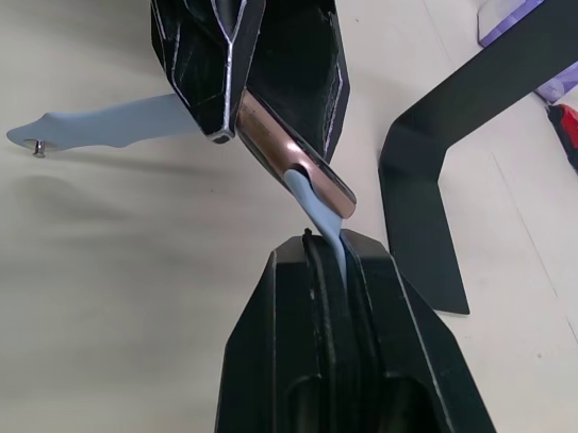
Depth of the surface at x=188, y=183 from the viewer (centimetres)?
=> Around 19.0 cm.
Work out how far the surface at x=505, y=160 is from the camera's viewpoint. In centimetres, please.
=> 37.5 cm, roughly.
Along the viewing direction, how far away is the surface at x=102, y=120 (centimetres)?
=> Somewhere near 12.0 cm.
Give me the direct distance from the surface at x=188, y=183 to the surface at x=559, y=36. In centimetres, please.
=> It's about 19.5 cm.
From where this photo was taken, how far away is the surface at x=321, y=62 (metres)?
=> 0.123 m.
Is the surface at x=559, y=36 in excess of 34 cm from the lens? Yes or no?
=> No
